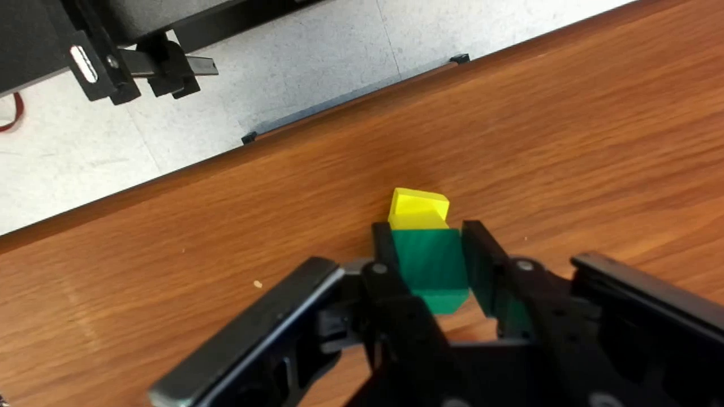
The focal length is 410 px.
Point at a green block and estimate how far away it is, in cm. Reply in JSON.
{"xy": [428, 247], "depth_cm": 17.4}
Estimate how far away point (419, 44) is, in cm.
88.8
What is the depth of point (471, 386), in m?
0.073
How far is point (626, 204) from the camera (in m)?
0.247
